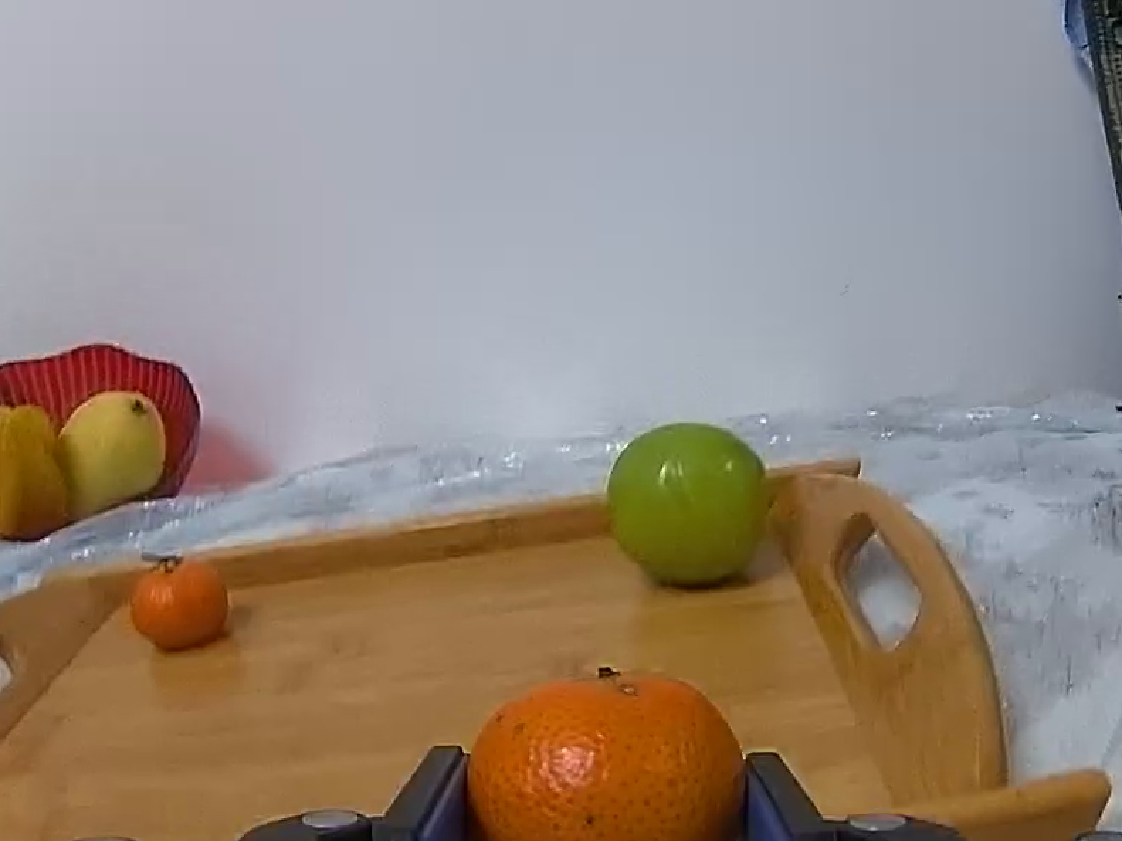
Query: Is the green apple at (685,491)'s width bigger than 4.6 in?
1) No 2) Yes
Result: 1) No
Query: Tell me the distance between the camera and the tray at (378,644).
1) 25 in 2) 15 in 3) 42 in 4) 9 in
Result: 2) 15 in
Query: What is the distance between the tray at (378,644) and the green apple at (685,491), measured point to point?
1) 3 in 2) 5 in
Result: 2) 5 in
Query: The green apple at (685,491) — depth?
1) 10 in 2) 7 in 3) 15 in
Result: 3) 15 in
